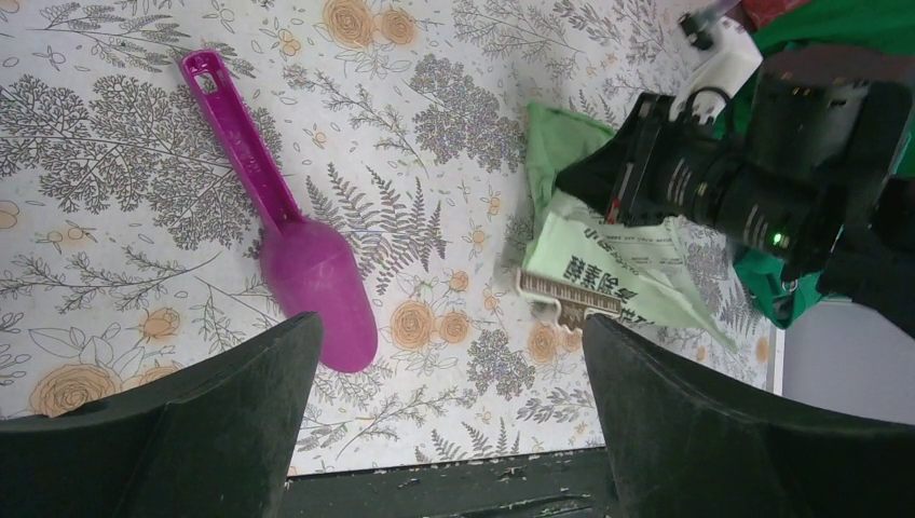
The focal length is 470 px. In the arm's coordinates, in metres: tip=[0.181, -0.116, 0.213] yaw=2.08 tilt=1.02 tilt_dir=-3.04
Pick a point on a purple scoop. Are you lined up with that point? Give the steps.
Purple scoop: at (310, 269)
Spot straight below the gripper: (309, 297)
Gap right in the picture ≈ 0.000 m
Gap up in the picture ≈ 0.018 m
Picture right, in the arm's axes = (cos(yaw), sin(yaw)) = (cos(2.08), sin(2.08)) = (-0.487, 0.873)
Picture up, in the arm's axes = (-sin(yaw), cos(yaw)) = (-0.873, -0.487)
Move = gap right × picture right + gap up × picture up = 0.000 × (-0.487, 0.873) + 0.018 × (-0.873, -0.487) = (-0.016, -0.009) m
Goal = tip + move = (0.181, -0.116) + (-0.016, -0.009) = (0.165, -0.125) m
Length of the move = √((-0.016)² + (-0.009)²) = 0.018 m
Lined up (within 0.02 m)? 0.018 < 0.02, so yes
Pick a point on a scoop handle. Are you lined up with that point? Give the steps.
Scoop handle: at (220, 103)
Spot straight below the gripper: (309, 297)
Gap right in the picture ≈ -0.051 m
Gap up in the picture ≈ 0.119 m
Picture right, in the arm's axes = (cos(yaw), sin(yaw)) = (cos(2.08), sin(2.08)) = (-0.487, 0.873)
Picture up, in the arm's axes = (-sin(yaw), cos(yaw)) = (-0.873, -0.487)
Move = gap right × picture right + gap up × picture up = -0.051 × (-0.487, 0.873) + 0.119 × (-0.873, -0.487) = (-0.079, -0.102) m
Goal = tip + move = (0.181, -0.116) + (-0.079, -0.102) = (0.102, -0.218) m
Length of the move = √((-0.079)² + (-0.102)²) = 0.129 m
Lined up (within 0.02 m)? 0.129 ≥ 0.02, so no
